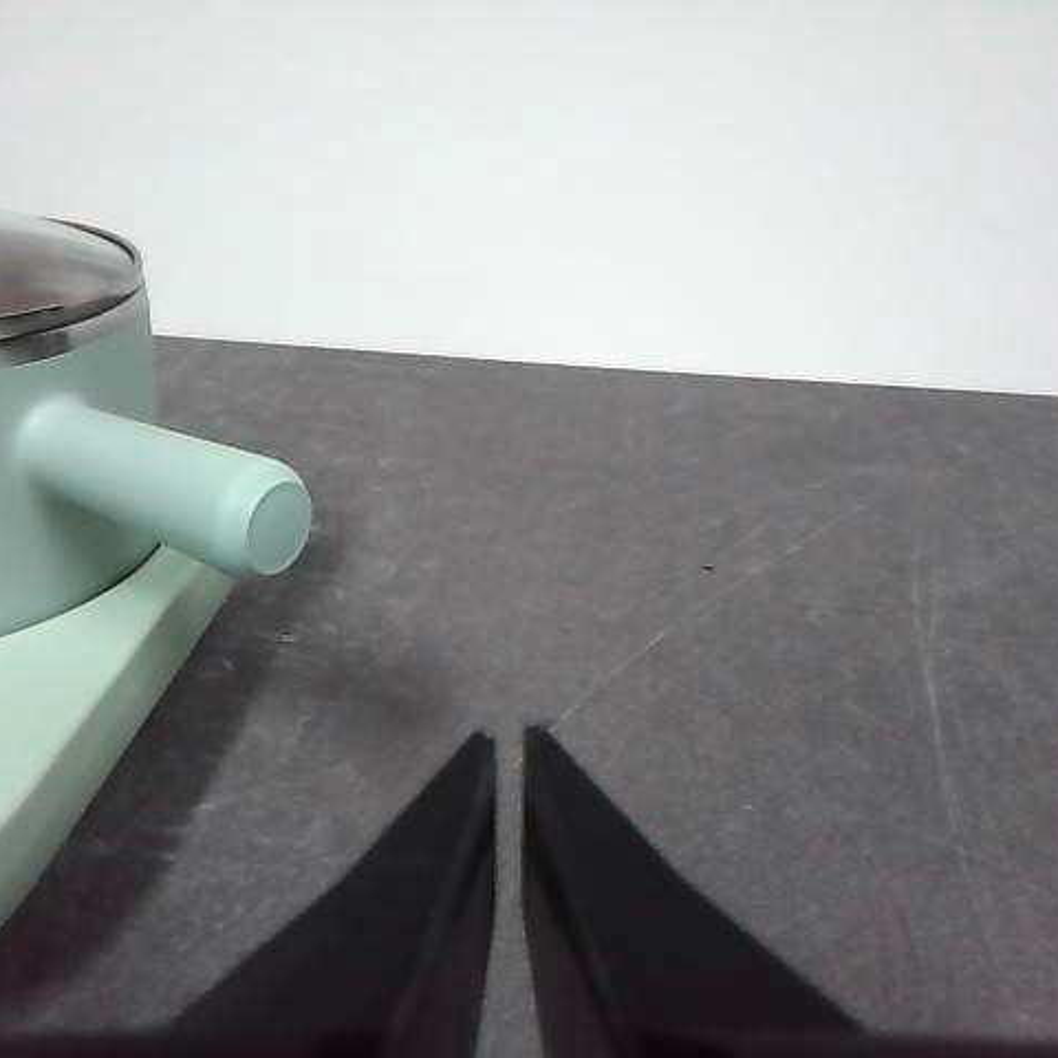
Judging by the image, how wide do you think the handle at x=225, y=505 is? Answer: approximately 0.027 meters
